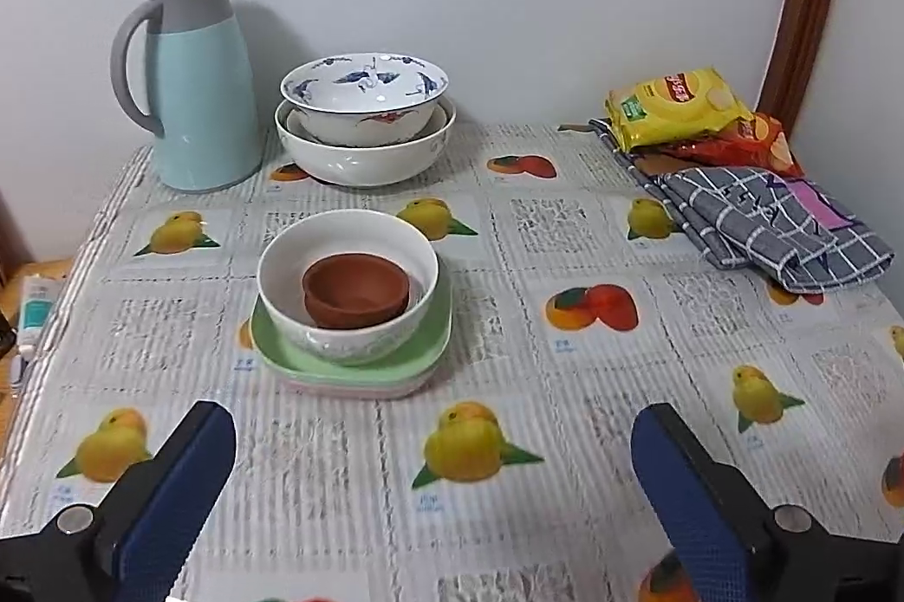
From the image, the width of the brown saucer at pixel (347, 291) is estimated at 70 mm.
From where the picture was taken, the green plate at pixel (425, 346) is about 356 mm away.
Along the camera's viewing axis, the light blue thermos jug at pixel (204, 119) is 496 mm out.
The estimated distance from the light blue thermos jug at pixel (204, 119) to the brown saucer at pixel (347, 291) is 278 mm.
